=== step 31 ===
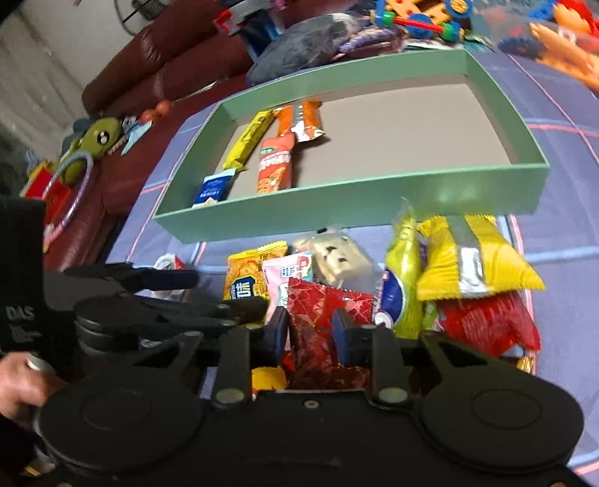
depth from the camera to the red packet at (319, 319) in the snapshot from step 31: 13.8 cm
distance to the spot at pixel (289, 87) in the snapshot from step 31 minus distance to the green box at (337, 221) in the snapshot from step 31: 12.3 cm
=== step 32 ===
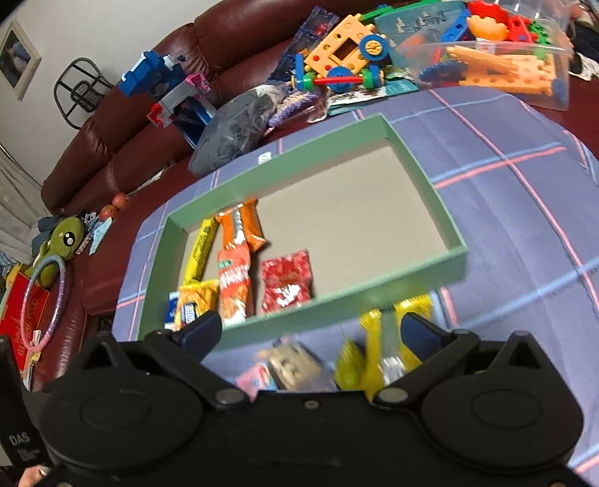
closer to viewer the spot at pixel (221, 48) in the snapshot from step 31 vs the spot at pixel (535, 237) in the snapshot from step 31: the spot at pixel (535, 237) in the snapshot from step 31
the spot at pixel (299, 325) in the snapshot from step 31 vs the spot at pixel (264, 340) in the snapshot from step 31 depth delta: 3.9 cm
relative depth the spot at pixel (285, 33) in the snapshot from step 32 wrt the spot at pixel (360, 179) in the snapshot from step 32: 35.4 cm
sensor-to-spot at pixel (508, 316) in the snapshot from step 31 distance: 13.2 cm
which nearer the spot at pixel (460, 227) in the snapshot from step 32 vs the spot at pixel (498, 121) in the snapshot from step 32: the spot at pixel (460, 227) in the snapshot from step 32
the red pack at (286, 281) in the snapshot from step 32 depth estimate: 29.9 cm
